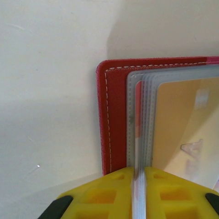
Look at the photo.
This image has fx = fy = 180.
Measured from the camera, the card holder at [112, 114] is 75 millimeters away.
The lateral shift required before the jaws line up with the card holder at [112, 114] is 11 millimeters to the left.
To aim directly at the card holder at [112, 114], the end effector must shift, in its own camera frame, up.
